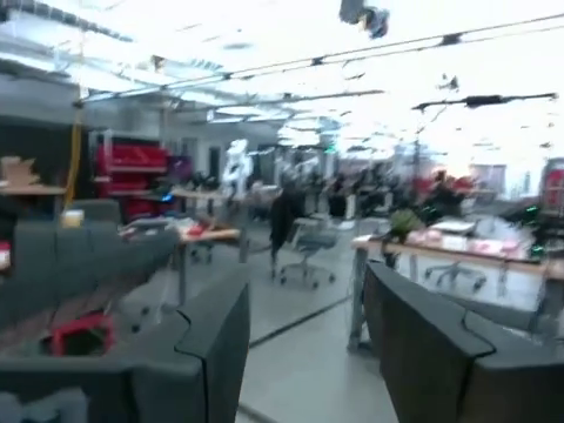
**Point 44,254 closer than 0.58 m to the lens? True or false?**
True

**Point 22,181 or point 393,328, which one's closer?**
Point 393,328

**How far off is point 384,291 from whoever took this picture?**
Roughly 0.088 m

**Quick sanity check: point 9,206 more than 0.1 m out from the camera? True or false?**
True

